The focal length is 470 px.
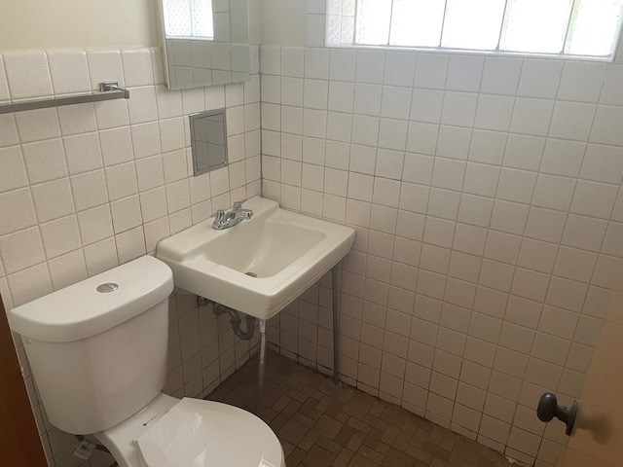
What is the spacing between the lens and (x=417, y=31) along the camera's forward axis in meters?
1.61

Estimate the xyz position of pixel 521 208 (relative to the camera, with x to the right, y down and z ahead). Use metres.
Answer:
(0.69, -0.08, 1.54)

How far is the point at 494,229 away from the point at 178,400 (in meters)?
1.20

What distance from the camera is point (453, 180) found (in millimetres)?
1625

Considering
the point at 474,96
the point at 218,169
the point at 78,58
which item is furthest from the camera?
the point at 218,169

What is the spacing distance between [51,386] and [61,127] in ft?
2.31

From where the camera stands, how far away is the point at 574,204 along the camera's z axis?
4.77 feet

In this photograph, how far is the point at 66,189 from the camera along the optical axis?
1.32 metres

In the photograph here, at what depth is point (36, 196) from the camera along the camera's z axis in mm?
1253

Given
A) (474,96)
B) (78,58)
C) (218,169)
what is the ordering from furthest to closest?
(218,169)
(474,96)
(78,58)

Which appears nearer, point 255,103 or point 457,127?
point 457,127

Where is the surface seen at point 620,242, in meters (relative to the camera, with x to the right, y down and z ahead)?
(0.94, 0.03, 1.42)

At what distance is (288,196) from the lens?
2033 millimetres

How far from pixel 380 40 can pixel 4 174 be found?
126cm

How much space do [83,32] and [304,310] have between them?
143cm

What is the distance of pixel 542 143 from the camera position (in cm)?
145

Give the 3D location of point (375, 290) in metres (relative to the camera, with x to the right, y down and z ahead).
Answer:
(0.27, 0.24, 1.95)

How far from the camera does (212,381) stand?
2133 mm

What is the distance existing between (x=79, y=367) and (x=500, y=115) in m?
1.44

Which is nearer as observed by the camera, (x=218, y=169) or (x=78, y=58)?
(x=78, y=58)

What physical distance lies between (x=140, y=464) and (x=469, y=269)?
4.06 feet

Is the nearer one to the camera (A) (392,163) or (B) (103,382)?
(B) (103,382)

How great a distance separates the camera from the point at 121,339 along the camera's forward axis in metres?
1.33
